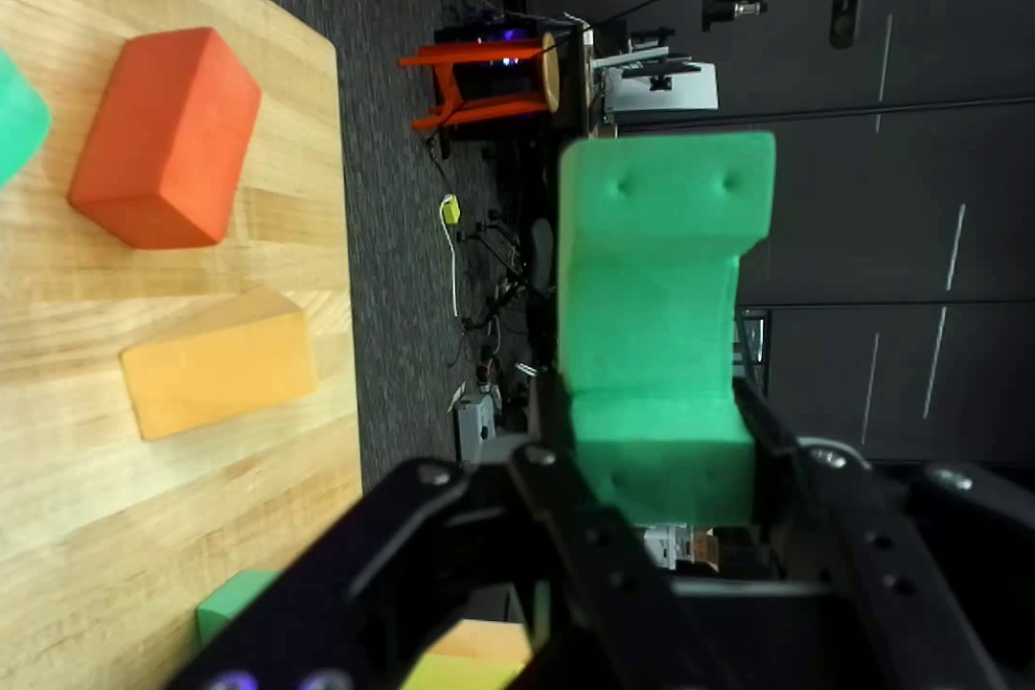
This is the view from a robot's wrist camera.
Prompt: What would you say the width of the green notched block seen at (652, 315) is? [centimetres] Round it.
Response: 4 cm.

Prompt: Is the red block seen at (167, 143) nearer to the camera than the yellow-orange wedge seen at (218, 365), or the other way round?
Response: The red block.

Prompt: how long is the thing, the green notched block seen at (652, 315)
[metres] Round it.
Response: 0.08 m.

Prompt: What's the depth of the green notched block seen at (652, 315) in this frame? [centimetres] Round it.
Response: 15 cm.

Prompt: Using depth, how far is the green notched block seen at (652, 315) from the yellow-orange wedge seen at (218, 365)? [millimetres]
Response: 195 mm.

